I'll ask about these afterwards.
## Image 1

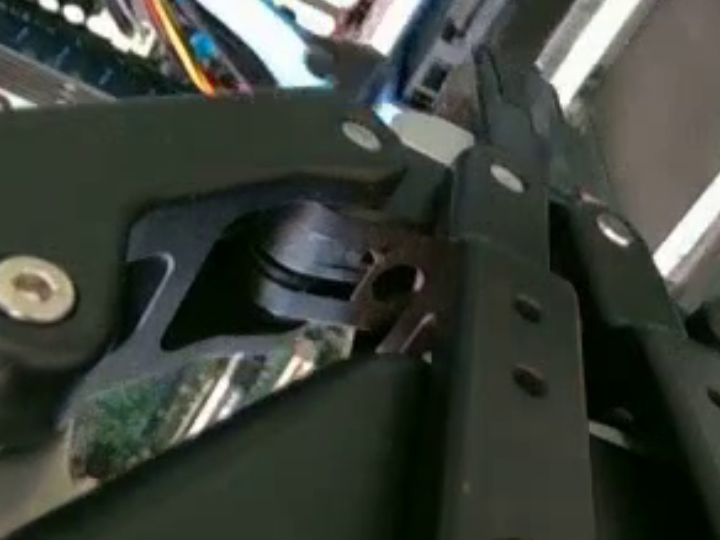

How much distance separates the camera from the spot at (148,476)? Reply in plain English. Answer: Close to 7.0 cm.
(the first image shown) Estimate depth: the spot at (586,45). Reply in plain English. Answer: Around 20.5 cm.
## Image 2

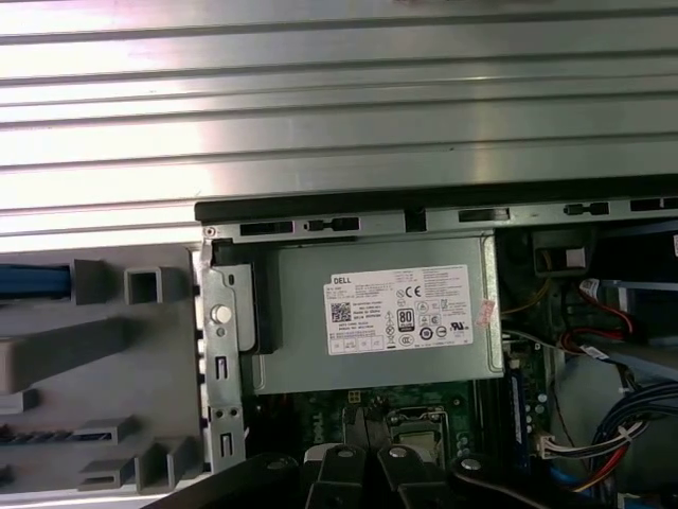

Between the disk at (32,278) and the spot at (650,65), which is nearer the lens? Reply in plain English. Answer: Closer: the disk at (32,278)
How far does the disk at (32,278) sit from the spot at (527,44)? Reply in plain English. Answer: Around 46.0 cm, point to point.
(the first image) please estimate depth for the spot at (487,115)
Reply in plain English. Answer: Close to 14.0 cm.
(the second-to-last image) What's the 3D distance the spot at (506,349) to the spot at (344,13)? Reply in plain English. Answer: Approximately 22.7 cm.
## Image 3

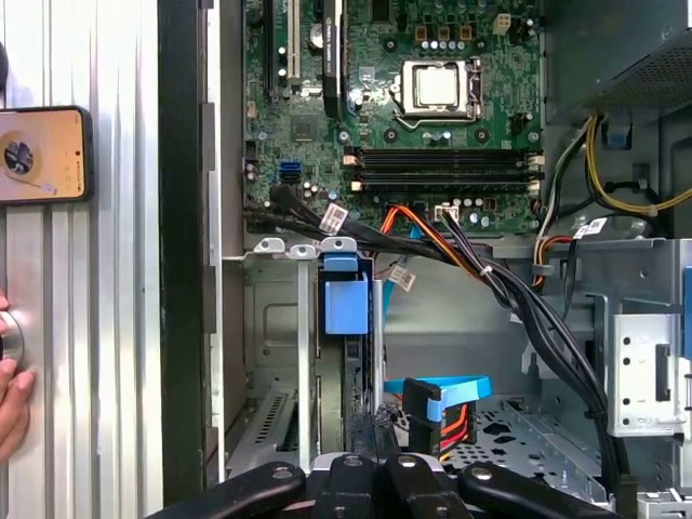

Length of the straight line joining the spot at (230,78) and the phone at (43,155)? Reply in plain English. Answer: roughly 17.5 cm
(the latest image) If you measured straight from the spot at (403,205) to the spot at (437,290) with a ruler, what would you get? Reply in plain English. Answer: Looks like 9.0 cm.
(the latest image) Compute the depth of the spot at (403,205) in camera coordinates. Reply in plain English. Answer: It's about 32.1 cm away.
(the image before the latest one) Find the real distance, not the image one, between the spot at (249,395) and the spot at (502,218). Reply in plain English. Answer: It comes to 16.1 cm.
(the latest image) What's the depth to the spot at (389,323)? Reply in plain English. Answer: 37.0 cm, roughly.
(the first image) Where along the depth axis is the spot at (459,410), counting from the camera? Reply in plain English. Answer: It's about 7.7 cm away.
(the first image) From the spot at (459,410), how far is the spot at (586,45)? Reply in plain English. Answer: Somewhere around 14.6 cm.
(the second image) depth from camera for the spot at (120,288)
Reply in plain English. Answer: 37.2 cm.
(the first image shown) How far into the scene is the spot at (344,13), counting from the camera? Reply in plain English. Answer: It's about 29.5 cm away.
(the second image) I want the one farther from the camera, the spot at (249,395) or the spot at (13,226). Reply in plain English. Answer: The spot at (13,226), by depth.
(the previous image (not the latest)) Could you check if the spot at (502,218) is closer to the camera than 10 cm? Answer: no
